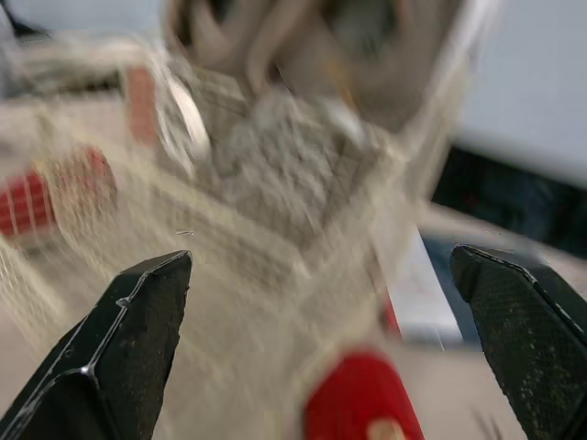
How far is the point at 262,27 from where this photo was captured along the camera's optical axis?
208 millimetres

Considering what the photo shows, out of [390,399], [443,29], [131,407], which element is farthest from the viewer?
[390,399]

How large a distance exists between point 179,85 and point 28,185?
17.2 cm

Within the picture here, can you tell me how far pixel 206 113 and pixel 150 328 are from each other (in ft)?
0.640

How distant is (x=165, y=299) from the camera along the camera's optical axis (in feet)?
0.268

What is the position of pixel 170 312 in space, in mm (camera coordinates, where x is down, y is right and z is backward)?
(21, -29, -85)

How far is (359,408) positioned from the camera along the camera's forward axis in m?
0.218

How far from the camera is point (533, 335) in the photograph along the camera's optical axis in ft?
0.225

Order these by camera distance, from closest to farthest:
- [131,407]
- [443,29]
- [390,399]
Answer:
[131,407]
[443,29]
[390,399]

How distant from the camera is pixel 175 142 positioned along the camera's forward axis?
23.7 centimetres

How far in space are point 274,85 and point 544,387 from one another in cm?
17.3

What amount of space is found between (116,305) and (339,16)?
0.601 feet

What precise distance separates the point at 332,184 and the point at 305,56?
0.234ft

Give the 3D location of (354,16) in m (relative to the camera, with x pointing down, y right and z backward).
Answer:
(-0.108, 0.032, -0.185)

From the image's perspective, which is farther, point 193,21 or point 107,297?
point 193,21

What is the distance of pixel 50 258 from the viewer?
0.304 m

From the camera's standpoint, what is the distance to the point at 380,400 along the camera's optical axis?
0.223m

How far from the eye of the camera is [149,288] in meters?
0.074

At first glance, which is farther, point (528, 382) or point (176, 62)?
point (176, 62)

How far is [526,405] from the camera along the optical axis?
7.1cm

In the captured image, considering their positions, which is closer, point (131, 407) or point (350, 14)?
point (131, 407)

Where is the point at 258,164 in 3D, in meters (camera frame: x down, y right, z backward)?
(-0.037, -0.022, -0.224)

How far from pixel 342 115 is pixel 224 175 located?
0.279ft
